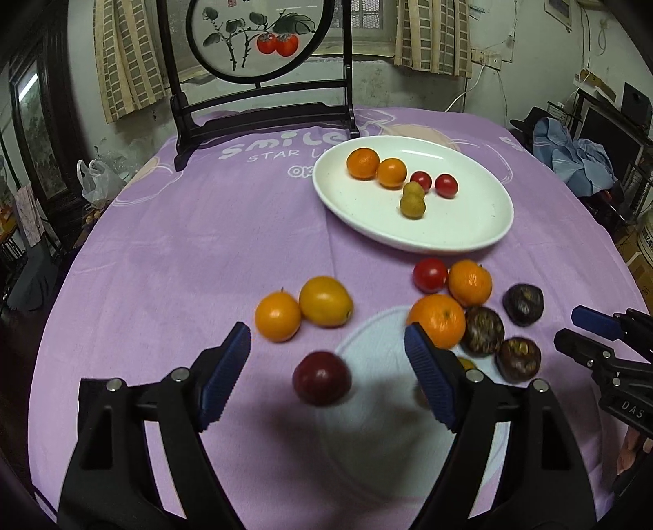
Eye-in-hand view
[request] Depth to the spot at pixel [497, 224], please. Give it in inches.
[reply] 9.4 in
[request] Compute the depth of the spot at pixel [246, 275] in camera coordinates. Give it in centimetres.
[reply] 22.7 cm
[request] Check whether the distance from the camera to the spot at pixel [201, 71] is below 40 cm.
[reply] no
